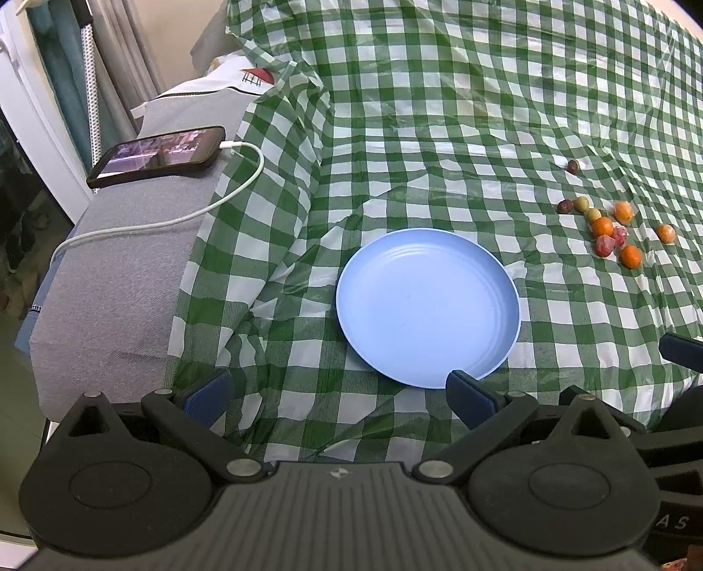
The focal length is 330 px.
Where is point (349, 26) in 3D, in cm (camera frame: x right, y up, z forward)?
(1.5, 49.7, 46.0)

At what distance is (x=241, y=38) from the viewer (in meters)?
0.442

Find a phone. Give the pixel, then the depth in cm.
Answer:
[158,154], 28.3 cm

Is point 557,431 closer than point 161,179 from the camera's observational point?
Yes

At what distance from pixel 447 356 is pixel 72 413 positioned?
0.309 m

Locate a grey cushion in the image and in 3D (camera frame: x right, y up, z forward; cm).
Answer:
(114, 281), at (-17.7, 0.8, 21.1)

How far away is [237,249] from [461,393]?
238mm

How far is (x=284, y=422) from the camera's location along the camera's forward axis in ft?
0.909

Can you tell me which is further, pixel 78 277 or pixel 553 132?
pixel 553 132

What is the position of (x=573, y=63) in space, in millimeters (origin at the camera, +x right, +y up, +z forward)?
(495, 489, 430)

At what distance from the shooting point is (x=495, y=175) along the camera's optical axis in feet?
1.554

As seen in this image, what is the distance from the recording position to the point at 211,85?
38.5 cm

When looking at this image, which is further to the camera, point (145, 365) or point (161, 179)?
point (161, 179)

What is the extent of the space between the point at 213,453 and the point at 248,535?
2.6 centimetres

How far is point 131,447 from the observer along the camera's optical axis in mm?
57

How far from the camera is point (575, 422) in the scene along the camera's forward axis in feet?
0.220

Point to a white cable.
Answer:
(186, 218)

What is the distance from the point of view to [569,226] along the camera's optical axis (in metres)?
0.402

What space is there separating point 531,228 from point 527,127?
28.5 centimetres

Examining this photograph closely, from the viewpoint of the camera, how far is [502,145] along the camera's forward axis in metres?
0.509
